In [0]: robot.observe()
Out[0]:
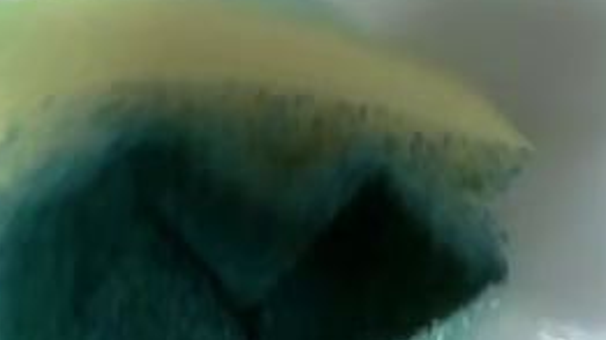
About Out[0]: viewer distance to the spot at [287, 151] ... 11 cm.
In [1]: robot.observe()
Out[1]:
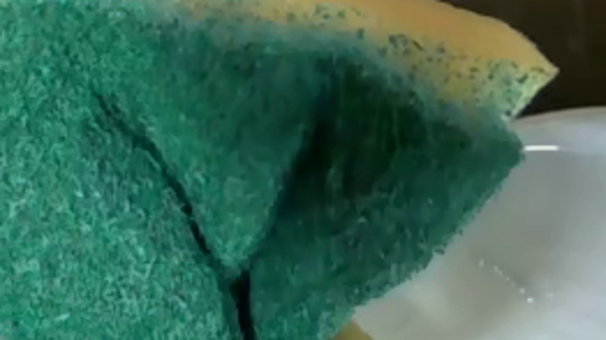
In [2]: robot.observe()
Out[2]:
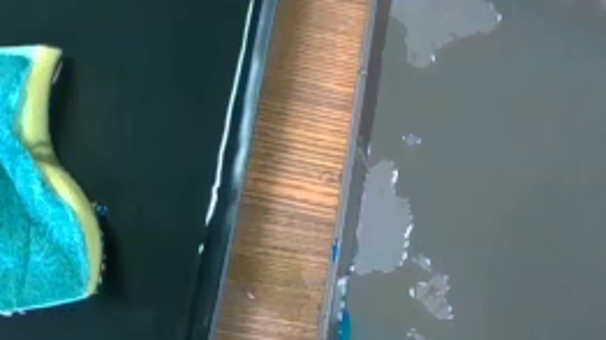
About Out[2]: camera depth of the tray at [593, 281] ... 36 cm.
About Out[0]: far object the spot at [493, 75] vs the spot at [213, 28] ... The spot at [493, 75].
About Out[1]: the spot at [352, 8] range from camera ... 8 cm.
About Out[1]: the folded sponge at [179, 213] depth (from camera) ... 8 cm.
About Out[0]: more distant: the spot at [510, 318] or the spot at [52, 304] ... The spot at [510, 318].
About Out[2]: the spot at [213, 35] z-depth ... 34 cm.
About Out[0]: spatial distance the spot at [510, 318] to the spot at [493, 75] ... 4 cm.
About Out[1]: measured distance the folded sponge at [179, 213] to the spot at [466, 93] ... 3 cm.
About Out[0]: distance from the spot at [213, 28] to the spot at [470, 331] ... 7 cm.
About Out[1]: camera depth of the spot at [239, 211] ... 8 cm.
